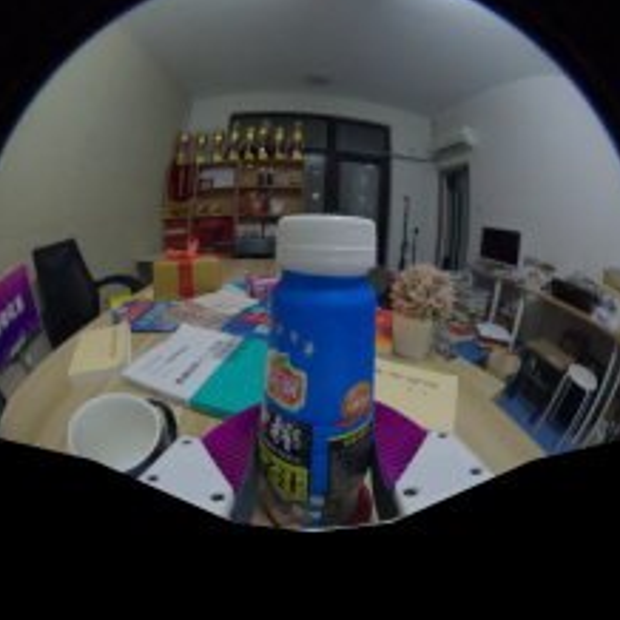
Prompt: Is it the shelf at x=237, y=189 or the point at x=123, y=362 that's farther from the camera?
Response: the shelf at x=237, y=189

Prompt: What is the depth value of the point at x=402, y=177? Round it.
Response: 312 centimetres

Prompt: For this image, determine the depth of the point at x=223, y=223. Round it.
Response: 283 centimetres

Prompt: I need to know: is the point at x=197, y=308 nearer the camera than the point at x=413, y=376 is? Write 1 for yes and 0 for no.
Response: 0

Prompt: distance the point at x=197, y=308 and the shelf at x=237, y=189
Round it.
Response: 260 centimetres

